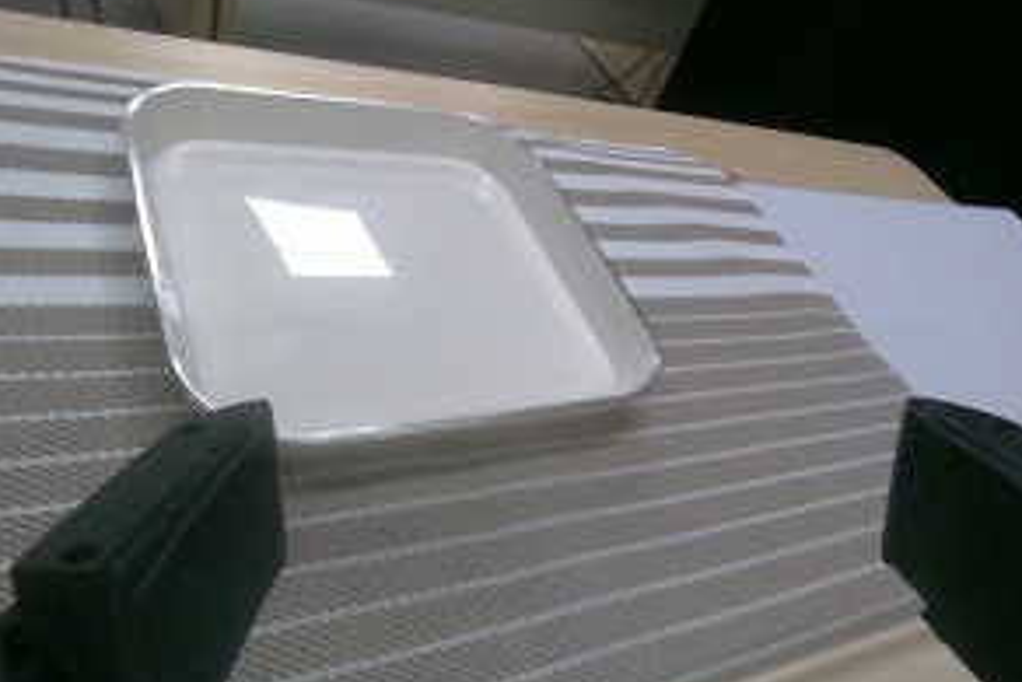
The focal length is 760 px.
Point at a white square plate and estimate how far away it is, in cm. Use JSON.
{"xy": [372, 260], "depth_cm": 25.8}
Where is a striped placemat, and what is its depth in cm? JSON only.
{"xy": [505, 568], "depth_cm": 19.8}
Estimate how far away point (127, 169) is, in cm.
24.4
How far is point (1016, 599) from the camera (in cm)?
7.6
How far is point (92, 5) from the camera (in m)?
1.341
